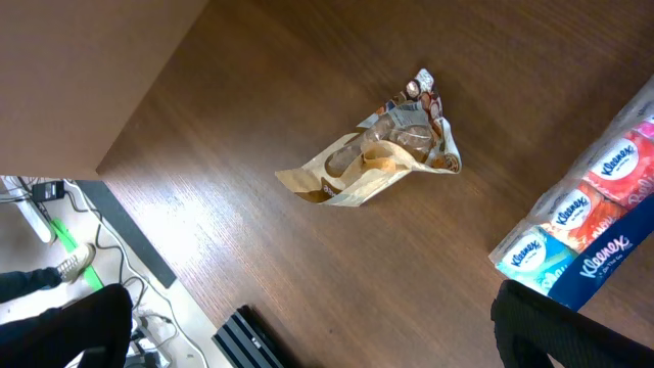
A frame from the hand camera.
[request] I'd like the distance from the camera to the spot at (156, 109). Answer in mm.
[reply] 529 mm
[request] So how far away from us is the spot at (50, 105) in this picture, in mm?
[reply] 440 mm
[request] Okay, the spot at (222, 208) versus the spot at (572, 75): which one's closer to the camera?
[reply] the spot at (572, 75)
